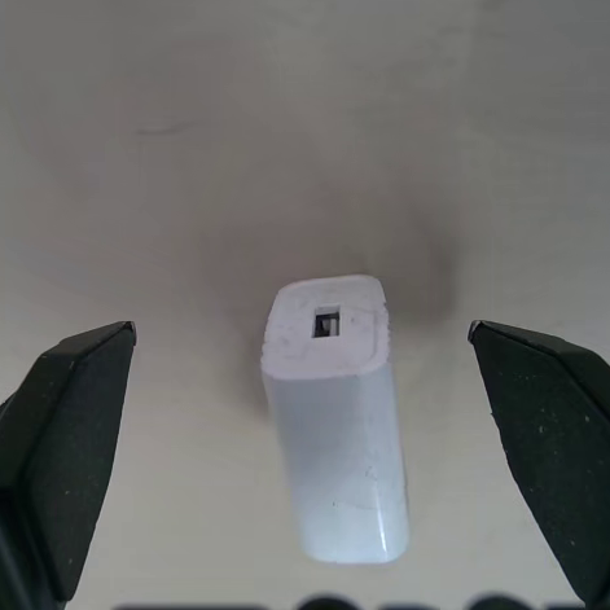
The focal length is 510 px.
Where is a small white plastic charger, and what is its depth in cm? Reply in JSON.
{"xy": [334, 417], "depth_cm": 9.5}
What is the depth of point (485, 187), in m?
0.100
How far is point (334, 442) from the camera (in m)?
0.098
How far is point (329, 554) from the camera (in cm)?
11.4
